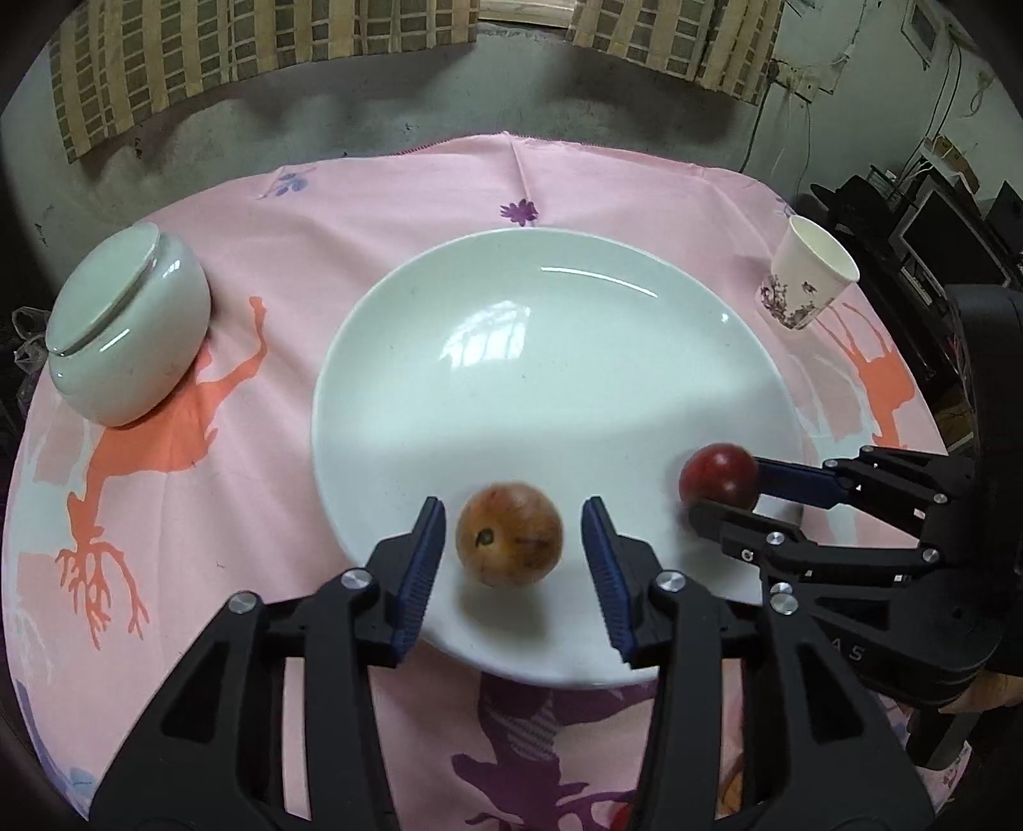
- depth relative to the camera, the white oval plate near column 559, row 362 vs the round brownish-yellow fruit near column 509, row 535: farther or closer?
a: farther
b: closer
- a
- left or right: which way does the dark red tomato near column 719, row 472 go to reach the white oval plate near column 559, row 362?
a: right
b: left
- b
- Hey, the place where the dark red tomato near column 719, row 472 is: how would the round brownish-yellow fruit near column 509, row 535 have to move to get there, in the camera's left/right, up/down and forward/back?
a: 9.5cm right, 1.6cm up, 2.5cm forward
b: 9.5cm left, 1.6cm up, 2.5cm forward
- a
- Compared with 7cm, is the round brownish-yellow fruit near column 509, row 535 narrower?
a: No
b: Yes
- b
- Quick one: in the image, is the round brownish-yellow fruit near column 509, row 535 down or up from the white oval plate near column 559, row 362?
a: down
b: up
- a
